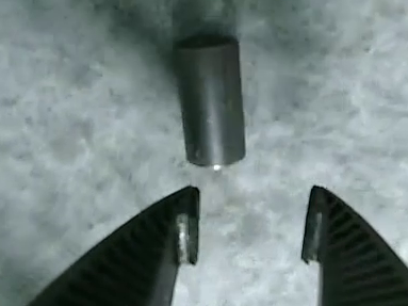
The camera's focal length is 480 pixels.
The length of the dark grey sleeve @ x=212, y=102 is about 3.9 centimetres.
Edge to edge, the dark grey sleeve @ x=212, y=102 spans 1.8 centimetres.
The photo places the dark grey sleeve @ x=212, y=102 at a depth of 13.5 centimetres.
